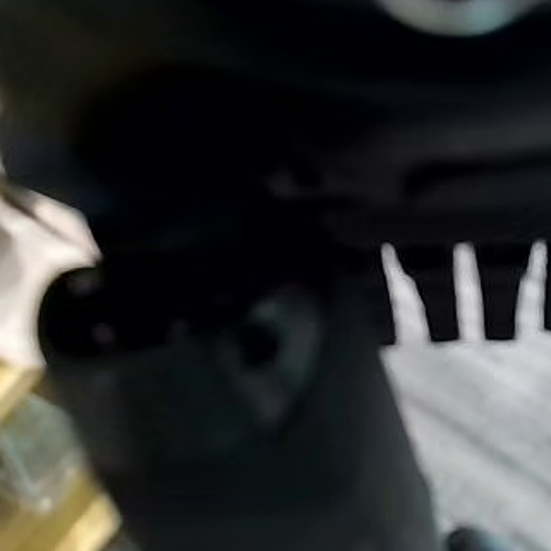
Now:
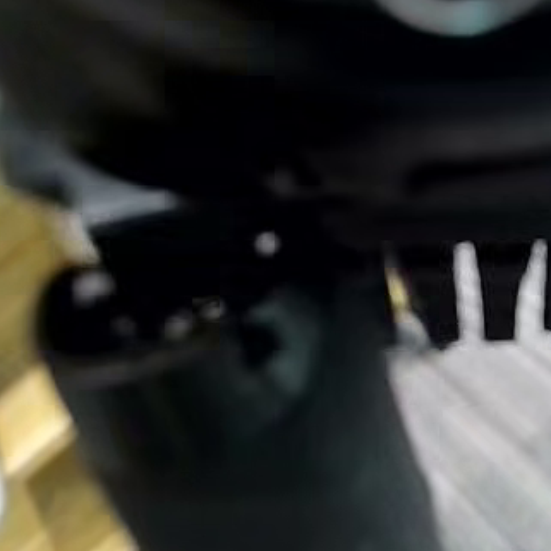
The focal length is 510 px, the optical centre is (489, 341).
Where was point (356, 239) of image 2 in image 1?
on the gripper
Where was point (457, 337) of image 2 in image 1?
on the gripper
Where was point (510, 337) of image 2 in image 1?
on the gripper
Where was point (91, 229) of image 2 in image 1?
on the gripper
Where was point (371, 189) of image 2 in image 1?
on the gripper
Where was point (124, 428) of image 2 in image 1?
on the gripper
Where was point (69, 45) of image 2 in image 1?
on the gripper
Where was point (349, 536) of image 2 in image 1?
on the gripper
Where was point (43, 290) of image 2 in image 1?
on the gripper
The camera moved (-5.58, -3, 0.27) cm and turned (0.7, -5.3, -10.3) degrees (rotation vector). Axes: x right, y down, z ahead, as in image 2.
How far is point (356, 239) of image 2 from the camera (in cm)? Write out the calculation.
In image 1: it moves with the camera, so can't triangulate
Depth: about 6.6 cm
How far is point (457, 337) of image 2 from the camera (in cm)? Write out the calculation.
In image 1: it moves with the camera, so can't triangulate
Depth: about 12.6 cm
